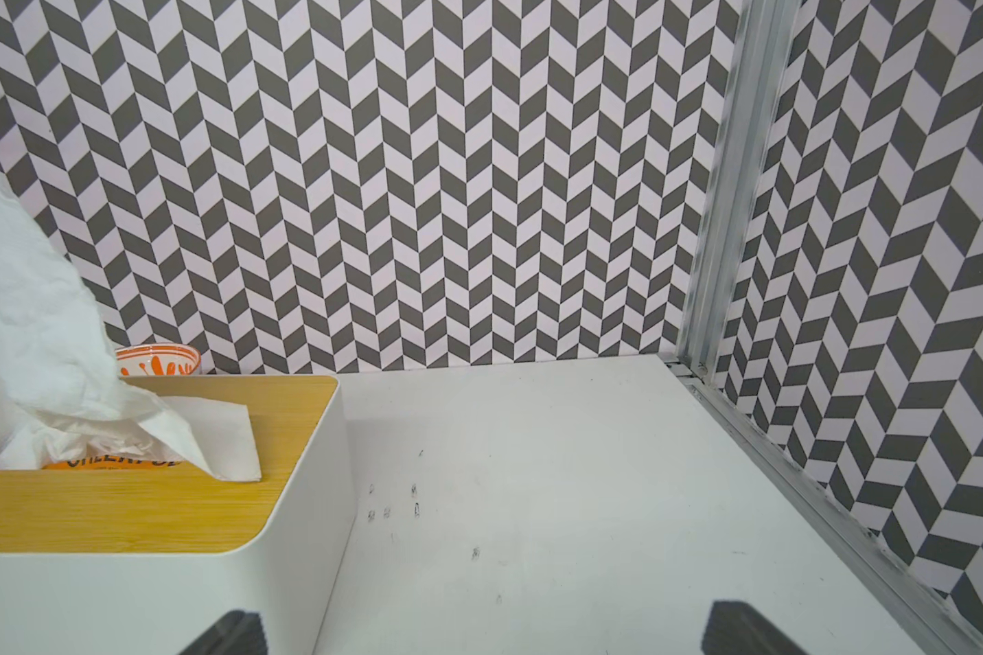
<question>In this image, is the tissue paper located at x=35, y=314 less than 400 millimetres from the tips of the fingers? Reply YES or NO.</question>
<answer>YES</answer>
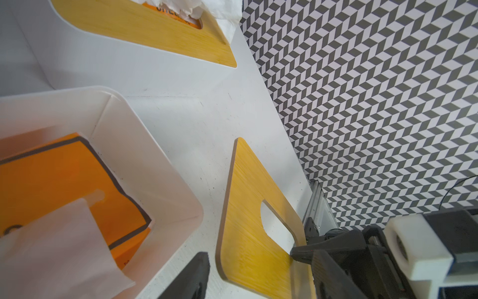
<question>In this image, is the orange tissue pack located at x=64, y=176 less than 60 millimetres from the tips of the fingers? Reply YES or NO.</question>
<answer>NO</answer>
